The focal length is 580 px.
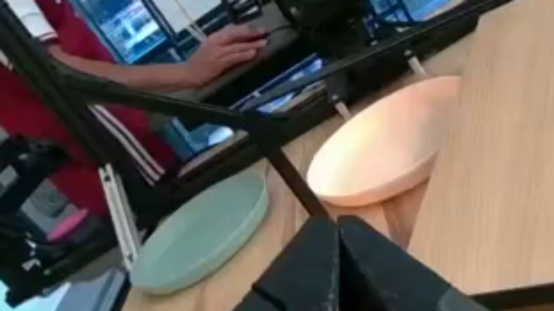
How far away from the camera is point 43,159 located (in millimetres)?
1046

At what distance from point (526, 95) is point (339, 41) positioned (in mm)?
352

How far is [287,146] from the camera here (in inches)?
30.39

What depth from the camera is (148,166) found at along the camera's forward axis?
2.820 ft

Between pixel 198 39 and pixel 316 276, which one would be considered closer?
pixel 316 276

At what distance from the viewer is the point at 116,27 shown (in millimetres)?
3730

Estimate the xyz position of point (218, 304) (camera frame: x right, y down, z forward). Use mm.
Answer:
(-53, 136, 531)

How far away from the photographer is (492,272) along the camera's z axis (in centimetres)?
29.2

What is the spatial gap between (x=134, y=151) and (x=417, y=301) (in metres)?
0.799

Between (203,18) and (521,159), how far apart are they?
133.02 inches

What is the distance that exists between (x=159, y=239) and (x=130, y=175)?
0.120 metres

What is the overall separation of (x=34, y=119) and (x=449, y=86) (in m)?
0.768

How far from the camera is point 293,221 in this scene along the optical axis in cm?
58.1

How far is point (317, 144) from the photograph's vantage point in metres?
0.712

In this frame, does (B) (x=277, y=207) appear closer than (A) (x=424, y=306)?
No

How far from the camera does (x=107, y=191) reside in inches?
31.40

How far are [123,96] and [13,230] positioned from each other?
0.940 feet

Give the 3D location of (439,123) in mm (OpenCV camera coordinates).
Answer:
(158, -31, 563)

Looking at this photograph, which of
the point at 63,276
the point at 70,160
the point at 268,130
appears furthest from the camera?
the point at 70,160

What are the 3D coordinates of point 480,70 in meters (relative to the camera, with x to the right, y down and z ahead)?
(0.177, -0.075, 0.500)

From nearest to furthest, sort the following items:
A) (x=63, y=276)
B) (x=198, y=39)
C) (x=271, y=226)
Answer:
(x=271, y=226), (x=63, y=276), (x=198, y=39)

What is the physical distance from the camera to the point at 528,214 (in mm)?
311

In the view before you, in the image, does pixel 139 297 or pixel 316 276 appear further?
pixel 139 297
